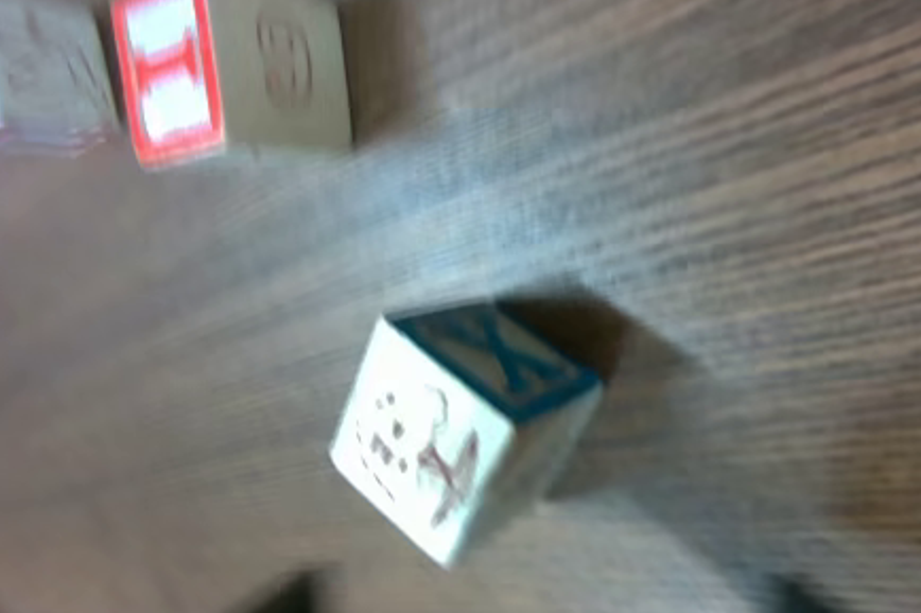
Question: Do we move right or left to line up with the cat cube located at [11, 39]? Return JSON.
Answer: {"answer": "left"}

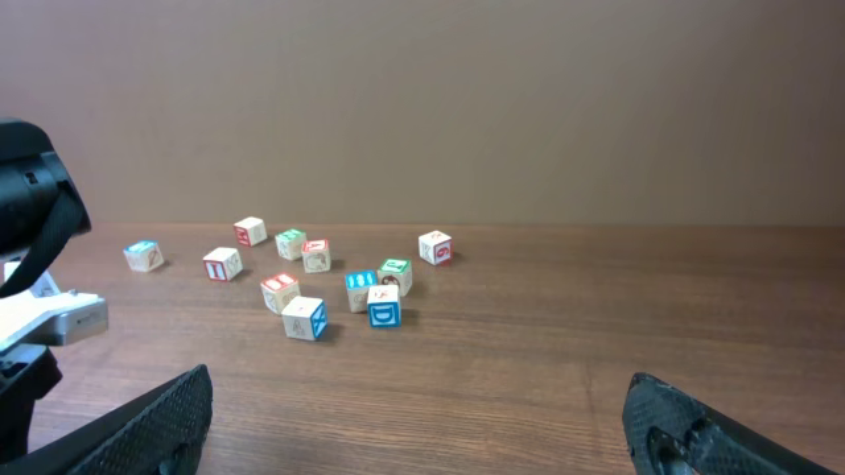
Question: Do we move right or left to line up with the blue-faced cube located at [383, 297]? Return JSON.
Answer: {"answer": "left"}

